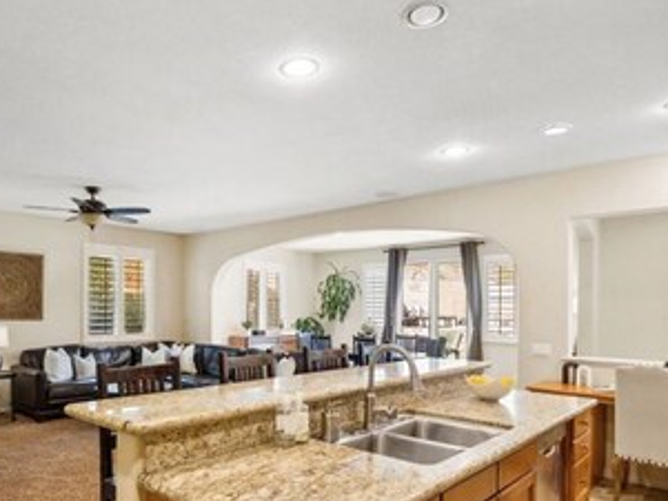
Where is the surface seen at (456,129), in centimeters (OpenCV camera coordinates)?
(76, -77, 390)

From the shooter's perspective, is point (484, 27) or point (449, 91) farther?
point (449, 91)

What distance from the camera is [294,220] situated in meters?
7.02

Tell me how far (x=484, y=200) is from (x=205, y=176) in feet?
8.61

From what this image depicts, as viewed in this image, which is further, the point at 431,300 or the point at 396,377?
the point at 431,300

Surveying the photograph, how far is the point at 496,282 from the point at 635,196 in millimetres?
4253

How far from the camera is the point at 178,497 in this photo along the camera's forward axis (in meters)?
1.33

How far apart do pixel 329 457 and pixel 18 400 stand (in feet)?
18.7

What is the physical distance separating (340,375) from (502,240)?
304 centimetres

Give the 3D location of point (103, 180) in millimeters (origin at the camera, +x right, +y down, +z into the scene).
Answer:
(-2196, -640, 4909)

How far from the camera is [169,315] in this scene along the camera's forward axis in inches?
322

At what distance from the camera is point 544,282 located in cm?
499

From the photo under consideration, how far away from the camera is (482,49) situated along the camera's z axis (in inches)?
111

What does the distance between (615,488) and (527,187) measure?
2.57 m

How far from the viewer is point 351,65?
114 inches

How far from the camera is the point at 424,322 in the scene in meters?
9.63

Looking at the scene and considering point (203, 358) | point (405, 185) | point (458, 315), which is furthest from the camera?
point (458, 315)

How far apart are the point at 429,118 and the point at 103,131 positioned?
2.17 m

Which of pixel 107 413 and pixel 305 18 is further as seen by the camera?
pixel 305 18

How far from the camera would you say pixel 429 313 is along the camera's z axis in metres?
9.59

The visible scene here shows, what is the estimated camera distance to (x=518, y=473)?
2126 mm

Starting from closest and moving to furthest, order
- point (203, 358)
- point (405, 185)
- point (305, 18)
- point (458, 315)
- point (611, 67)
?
point (305, 18) → point (611, 67) → point (405, 185) → point (203, 358) → point (458, 315)

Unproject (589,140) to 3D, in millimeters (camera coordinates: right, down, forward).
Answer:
(1731, -722, 4264)
